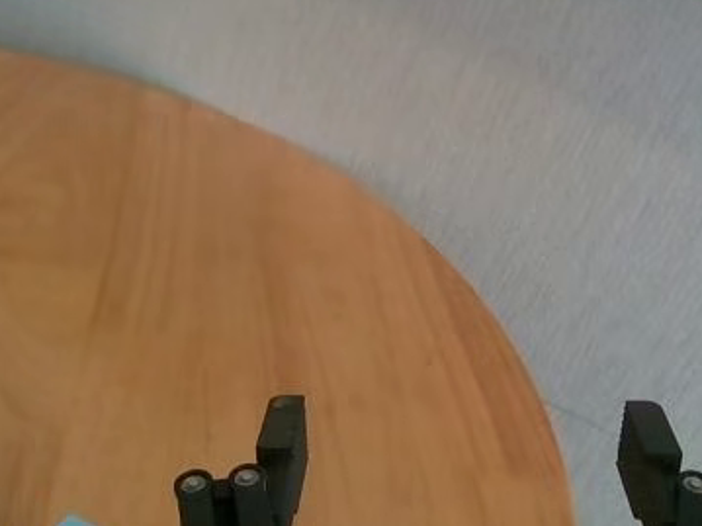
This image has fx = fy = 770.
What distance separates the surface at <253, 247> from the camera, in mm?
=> The surface at <253, 247> sits 460 millimeters from the camera.
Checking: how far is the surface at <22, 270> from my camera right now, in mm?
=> The depth of the surface at <22, 270> is 386 millimeters.
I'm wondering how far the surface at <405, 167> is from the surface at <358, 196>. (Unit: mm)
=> The direct distance between the surface at <358, 196> and the surface at <405, 167> works out to 45 millimeters.
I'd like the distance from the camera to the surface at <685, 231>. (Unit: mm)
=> The estimated depth of the surface at <685, 231> from the camera is 514 millimeters.
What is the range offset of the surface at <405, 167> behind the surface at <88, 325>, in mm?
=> With the surface at <88, 325> set to zero depth, the surface at <405, 167> sits at 197 millimeters.
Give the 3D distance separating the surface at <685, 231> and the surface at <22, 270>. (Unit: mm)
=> Taking depth into account, the surface at <685, 231> and the surface at <22, 270> are 409 millimeters apart.
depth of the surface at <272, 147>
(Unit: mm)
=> The surface at <272, 147> has a depth from the camera of 573 millimeters.
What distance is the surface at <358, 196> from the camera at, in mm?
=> The surface at <358, 196> appears at a camera distance of 548 millimeters.
